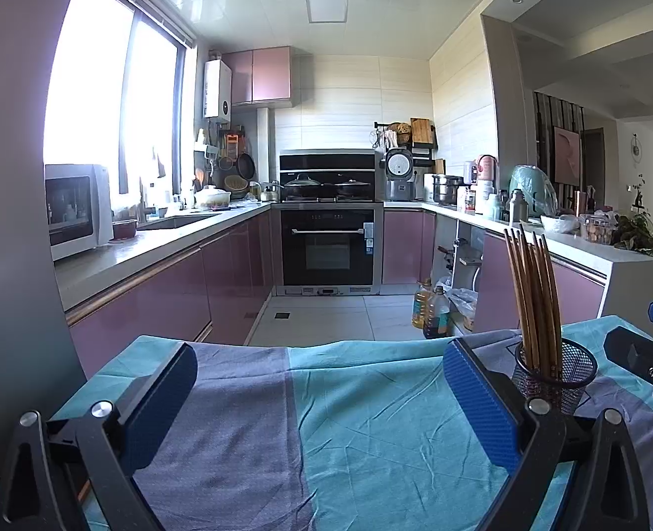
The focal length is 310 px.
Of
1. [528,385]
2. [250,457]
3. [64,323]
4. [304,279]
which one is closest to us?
[528,385]

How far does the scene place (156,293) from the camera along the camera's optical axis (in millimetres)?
740

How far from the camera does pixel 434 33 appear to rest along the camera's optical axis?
1.874 m

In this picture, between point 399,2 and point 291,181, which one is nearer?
point 399,2

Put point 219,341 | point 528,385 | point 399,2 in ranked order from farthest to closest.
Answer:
point 399,2
point 219,341
point 528,385

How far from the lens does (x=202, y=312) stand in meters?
1.063

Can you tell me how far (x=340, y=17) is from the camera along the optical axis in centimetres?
173.6

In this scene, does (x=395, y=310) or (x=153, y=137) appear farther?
(x=395, y=310)

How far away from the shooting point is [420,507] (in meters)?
0.179

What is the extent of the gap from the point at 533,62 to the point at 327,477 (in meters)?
3.494

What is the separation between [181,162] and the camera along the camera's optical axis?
2074mm

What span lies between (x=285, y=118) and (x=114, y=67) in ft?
5.744

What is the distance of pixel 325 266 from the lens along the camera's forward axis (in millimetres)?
2499

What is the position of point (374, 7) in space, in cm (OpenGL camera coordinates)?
(35.2, 180.9, -157.9)

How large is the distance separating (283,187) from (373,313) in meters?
1.291

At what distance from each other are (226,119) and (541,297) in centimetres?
264.0

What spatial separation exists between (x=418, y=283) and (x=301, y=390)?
2.348m

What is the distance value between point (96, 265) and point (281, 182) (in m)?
2.261

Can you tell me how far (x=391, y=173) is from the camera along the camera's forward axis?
8.517 ft

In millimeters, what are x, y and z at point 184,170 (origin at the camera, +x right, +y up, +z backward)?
(-1078, 716, -2087)

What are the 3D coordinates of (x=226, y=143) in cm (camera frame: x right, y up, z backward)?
(-89.2, 108.9, -249.8)

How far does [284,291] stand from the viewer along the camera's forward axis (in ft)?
8.382

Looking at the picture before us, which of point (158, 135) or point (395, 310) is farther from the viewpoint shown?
point (395, 310)
